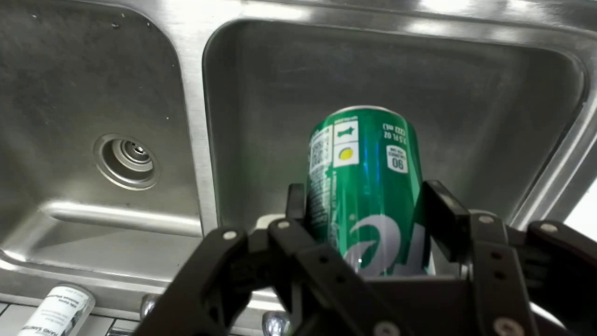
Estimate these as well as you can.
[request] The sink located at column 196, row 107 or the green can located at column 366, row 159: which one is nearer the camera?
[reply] The green can.
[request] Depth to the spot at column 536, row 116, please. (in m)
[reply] 0.369 m.
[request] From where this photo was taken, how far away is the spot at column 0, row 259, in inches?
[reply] 22.1 in.
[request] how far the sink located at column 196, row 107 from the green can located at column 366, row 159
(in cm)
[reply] 25.4 cm.
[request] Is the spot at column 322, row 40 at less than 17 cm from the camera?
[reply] No.
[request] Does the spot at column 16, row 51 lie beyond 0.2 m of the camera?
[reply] Yes.
